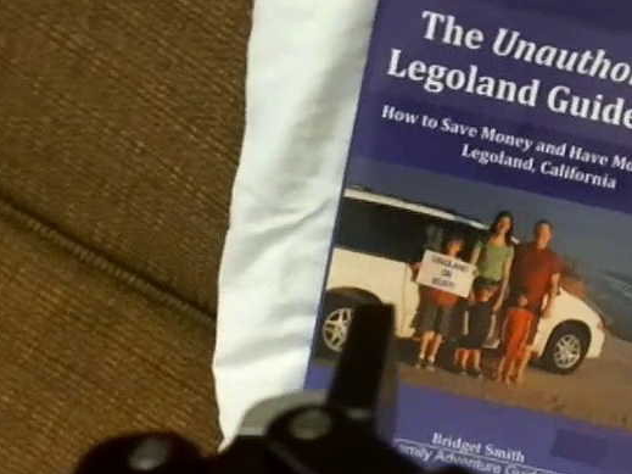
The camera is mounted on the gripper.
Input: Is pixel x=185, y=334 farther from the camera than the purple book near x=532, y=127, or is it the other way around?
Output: Pixel x=185, y=334.
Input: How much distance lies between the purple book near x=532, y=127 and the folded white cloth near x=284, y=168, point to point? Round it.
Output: 10 centimetres.
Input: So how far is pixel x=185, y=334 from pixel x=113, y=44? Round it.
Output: 13 centimetres.
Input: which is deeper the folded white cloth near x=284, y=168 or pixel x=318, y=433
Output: The folded white cloth near x=284, y=168.
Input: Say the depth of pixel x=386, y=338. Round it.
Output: 14 centimetres.
